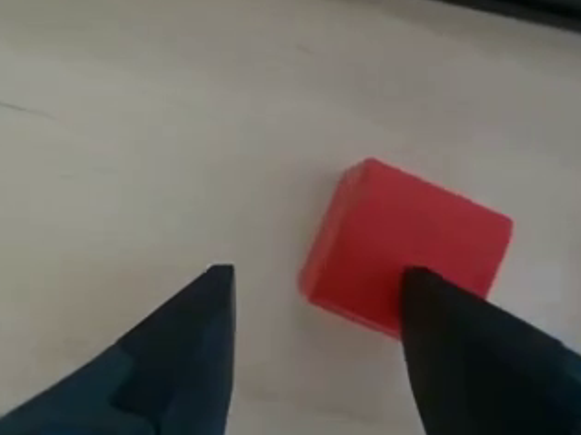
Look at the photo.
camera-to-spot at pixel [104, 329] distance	14 cm.
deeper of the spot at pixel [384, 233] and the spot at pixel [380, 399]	The spot at pixel [380, 399].
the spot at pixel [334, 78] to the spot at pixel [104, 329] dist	8 cm.
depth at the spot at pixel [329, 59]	14 cm.
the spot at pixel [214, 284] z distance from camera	9 cm.
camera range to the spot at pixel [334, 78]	14 cm.
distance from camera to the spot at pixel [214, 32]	14 cm.
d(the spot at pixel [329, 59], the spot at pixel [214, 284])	7 cm.
